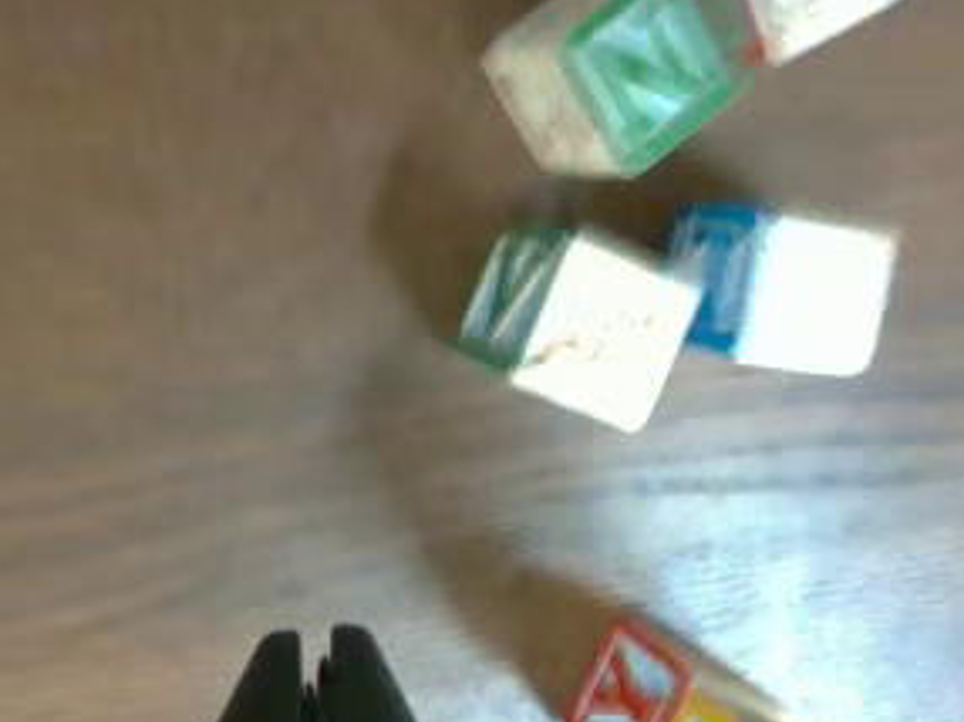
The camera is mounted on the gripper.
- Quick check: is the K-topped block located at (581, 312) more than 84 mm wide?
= no
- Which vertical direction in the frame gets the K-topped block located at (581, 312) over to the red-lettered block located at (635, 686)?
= down
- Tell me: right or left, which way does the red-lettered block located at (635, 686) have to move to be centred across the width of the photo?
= left
